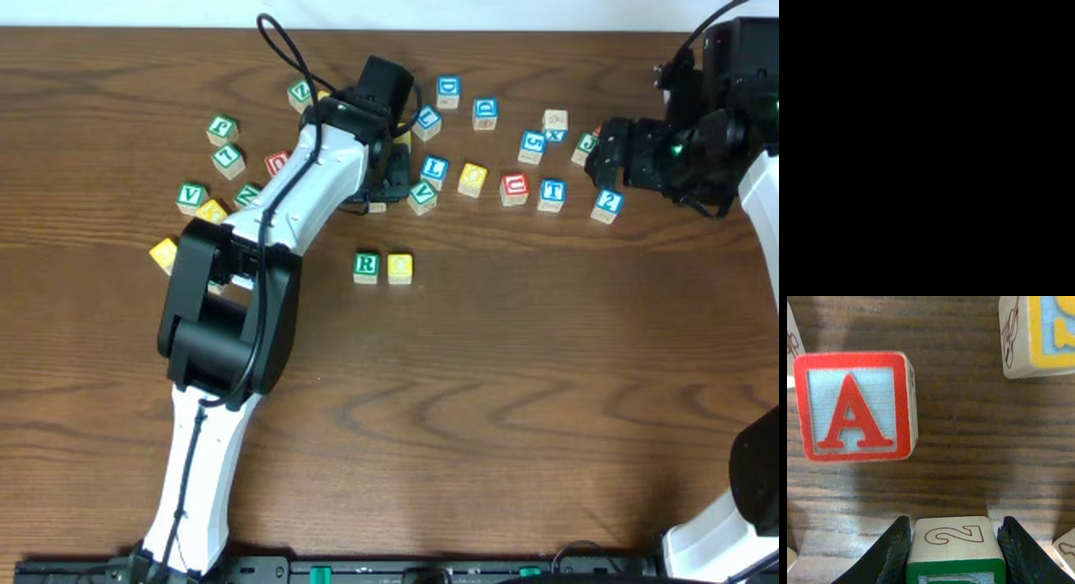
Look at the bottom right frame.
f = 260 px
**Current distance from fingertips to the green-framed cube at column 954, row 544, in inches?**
Around 0.6 inches, I'd say.

